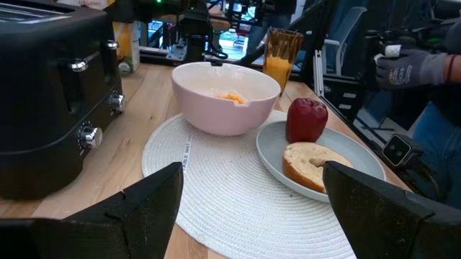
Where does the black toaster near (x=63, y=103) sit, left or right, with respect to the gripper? left
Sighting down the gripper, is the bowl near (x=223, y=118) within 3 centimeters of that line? no
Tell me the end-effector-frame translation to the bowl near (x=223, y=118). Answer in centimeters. 2.4 centimeters to the left, 4.2 centimeters down, 23.1 centimeters forward
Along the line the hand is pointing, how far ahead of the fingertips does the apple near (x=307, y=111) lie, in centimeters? 26.1 centimeters
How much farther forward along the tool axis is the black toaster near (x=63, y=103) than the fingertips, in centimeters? 13.8 centimeters
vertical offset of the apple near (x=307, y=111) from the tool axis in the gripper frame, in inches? 1.6 inches down
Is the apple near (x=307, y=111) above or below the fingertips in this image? above
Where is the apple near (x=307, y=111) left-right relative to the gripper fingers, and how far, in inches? 4.2 inches to the right
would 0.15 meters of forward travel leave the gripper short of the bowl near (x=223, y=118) yes
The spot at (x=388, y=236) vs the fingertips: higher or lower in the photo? lower
